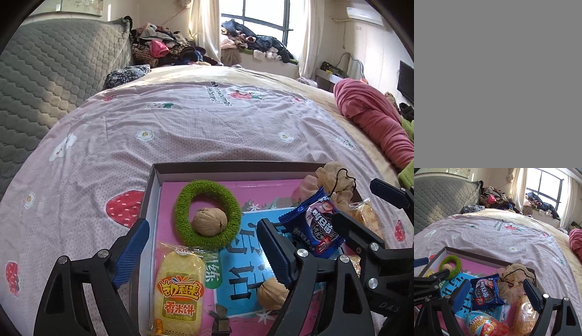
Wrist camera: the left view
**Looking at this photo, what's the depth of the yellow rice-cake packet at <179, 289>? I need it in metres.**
0.101

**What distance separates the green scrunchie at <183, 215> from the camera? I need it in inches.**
6.2

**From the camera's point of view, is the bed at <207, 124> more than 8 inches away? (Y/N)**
Y

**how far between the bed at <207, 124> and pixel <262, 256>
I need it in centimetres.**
25.0

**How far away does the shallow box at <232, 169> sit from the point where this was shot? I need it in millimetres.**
205

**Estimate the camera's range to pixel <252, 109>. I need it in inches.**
14.7

